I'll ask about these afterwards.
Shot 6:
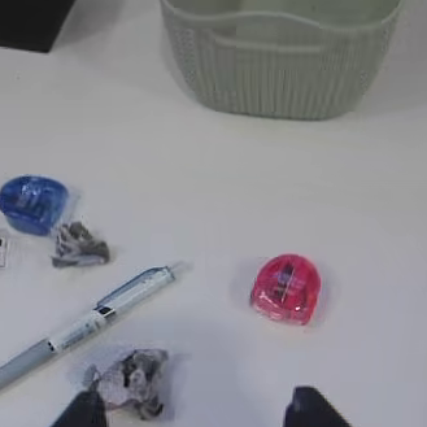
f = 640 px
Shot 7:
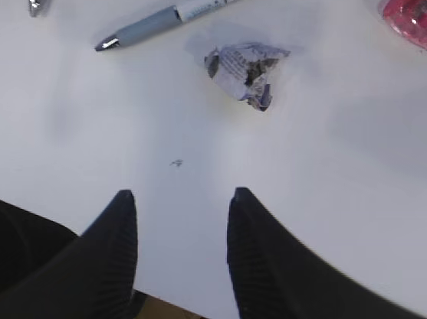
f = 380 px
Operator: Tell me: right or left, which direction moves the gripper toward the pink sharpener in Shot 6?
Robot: right
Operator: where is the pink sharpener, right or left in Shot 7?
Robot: right
